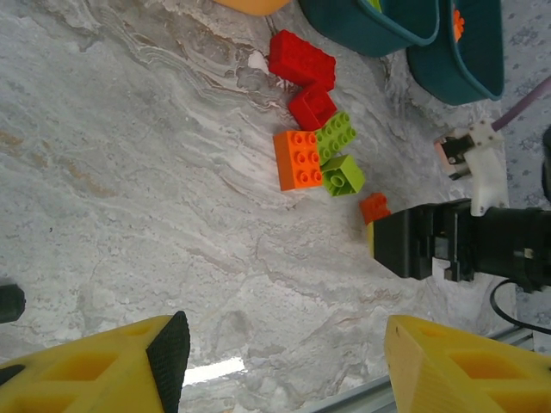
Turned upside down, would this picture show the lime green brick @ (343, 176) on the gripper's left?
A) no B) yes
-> B)
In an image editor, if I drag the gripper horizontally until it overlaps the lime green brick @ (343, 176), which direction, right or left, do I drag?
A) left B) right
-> B)
